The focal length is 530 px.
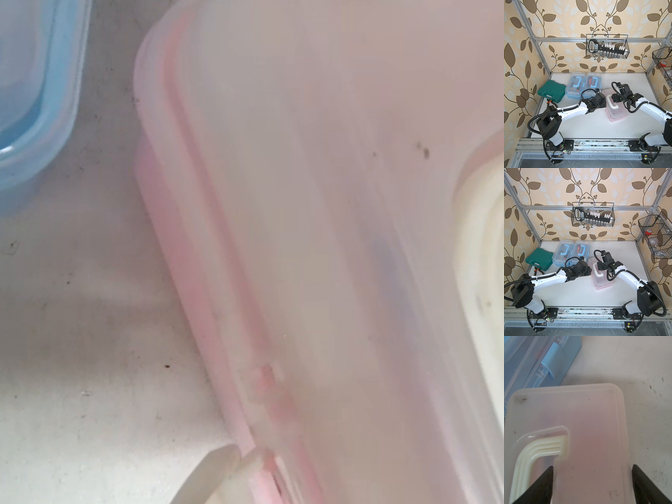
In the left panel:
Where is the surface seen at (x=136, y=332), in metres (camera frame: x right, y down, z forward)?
(-0.042, 0.028, 0.201)

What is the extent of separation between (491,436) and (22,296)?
156 millimetres

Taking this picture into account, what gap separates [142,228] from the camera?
20.7cm

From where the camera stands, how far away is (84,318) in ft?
0.642

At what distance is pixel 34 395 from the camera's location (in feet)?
0.614

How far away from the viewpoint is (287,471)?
13.6 centimetres

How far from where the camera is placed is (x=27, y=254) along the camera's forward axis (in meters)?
0.192

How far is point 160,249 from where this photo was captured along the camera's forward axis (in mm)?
208

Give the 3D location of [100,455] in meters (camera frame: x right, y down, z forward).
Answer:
(-0.052, 0.067, 0.192)

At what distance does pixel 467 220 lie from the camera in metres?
0.101

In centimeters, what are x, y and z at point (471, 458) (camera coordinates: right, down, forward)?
(4.3, 3.8, 9.9)

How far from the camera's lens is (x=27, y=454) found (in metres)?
0.184

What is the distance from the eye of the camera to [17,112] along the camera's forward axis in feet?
0.412
